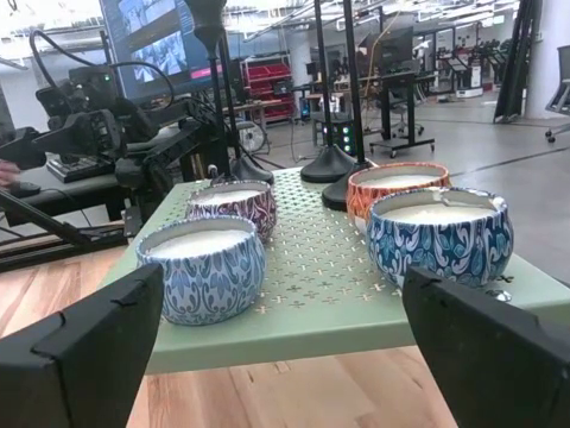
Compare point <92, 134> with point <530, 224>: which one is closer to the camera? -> point <92, 134>
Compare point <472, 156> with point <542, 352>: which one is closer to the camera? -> point <542, 352>
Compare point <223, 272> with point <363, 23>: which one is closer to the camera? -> point <223, 272>
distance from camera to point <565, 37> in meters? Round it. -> 4.8
